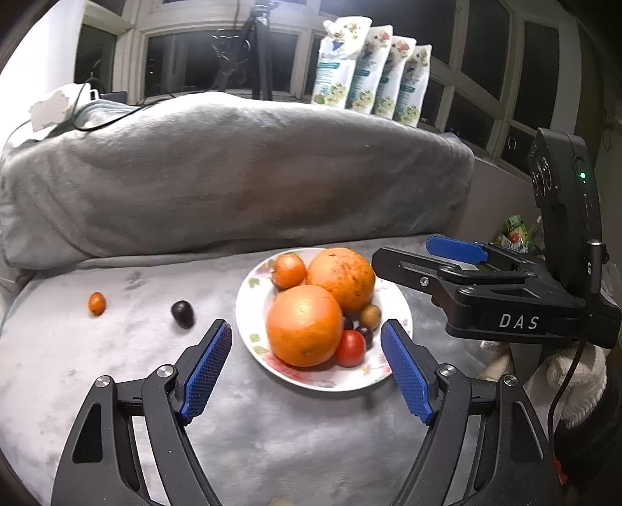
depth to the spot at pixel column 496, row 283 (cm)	8.6
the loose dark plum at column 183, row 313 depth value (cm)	21.1
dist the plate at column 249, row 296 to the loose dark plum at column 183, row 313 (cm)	7.1
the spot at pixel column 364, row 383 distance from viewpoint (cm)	17.3
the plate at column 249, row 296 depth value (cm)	23.4
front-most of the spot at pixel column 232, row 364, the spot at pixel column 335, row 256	spot at pixel column 232, row 364
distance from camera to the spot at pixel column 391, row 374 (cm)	20.8
